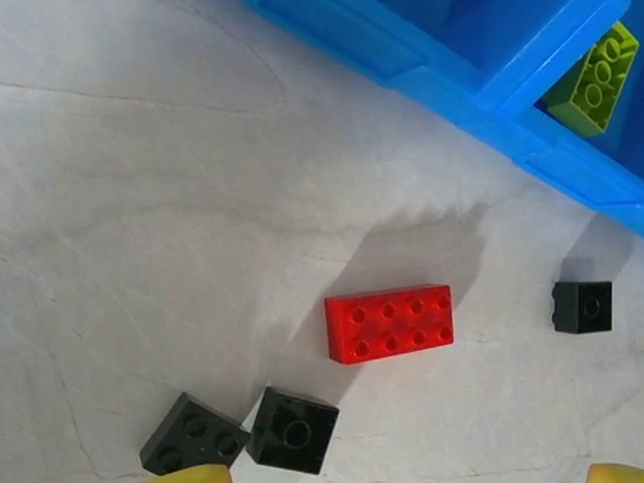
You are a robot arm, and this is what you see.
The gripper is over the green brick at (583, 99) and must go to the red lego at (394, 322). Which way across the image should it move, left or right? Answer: left
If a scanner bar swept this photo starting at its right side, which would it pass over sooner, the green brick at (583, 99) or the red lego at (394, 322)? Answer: the green brick
